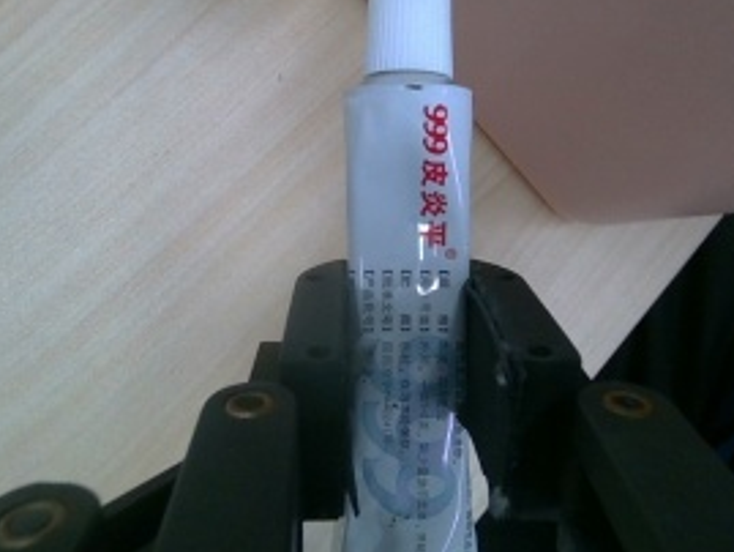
- which is deeper point (440, 542) or the pink box at (645, 69)
Tell me briefly.
- The pink box at (645, 69) is deeper.
- how much further back is point (192, 263) compared to point (612, 482)
Roughly is fine. Tell me briefly.
- That's about 13 centimetres.
- Looking at this photo, what's the depth of the tube at (405, 233)? Roughly is fine. Tell me briefly.
- 9 centimetres, roughly.
- How far away from the viewer does point (31, 138) sit? Roughly is fine. Tell me briefly.
- That's 18 centimetres.
- Camera distance of point (36, 310)? Roughly is fine. Tell me briefly.
- Around 18 centimetres.
- Let me know the depth of point (118, 206). Roughly is fine. Tell me briefly.
- About 18 centimetres.
- Work out how far the tube at (405, 233) is from point (440, 542). Roughly is fine. Tell me briefly.
- It's about 5 centimetres.
